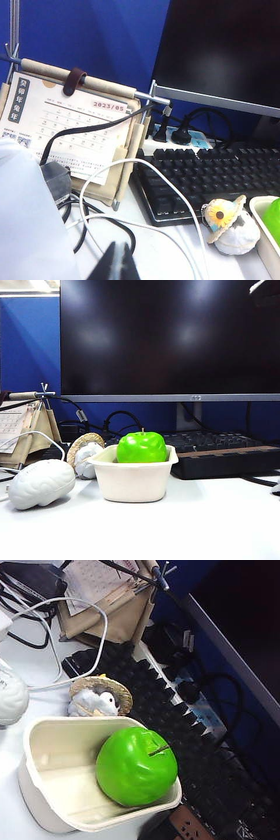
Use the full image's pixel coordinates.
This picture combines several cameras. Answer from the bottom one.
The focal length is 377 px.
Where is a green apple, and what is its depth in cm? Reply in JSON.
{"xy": [135, 767], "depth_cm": 36.2}
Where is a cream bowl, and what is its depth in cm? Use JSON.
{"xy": [56, 781], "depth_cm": 37.6}
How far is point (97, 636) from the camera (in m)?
0.541
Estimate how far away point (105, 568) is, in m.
0.545
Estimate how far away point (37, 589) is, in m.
0.546
